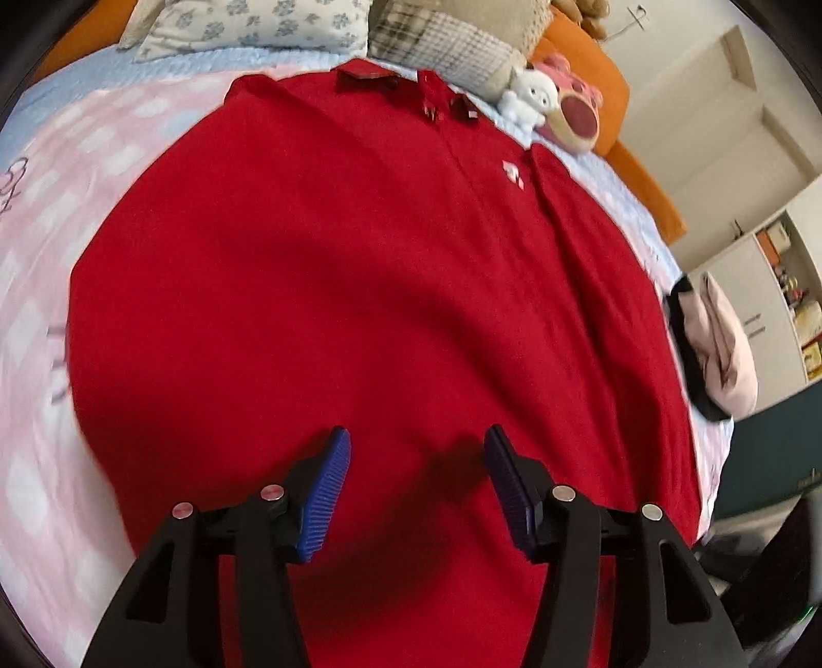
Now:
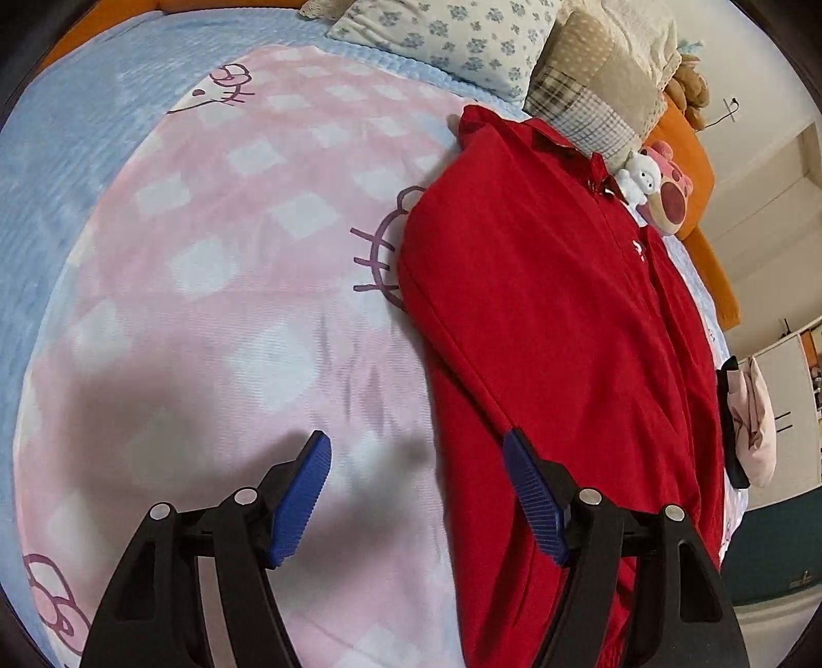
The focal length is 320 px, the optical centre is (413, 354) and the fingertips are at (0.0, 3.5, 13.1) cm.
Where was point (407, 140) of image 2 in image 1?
[135, 166]
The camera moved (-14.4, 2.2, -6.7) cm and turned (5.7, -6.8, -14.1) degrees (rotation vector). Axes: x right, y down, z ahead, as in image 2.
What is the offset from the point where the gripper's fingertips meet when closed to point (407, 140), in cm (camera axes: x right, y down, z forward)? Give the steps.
Match in image 1: (135, 166)
Lens distortion: too large to triangulate
Estimated depth ≈ 23.8 cm
Right of the camera ≈ -0.6 cm
Down from the camera ≈ -19.1 cm
Offset = (right, down, depth) − fingertips = (-0.6, -19.1, 23.8) − (0.0, 3.5, 13.1) = (-0.6, -22.6, 10.7) cm
Would closing now pinch that exact spot? no
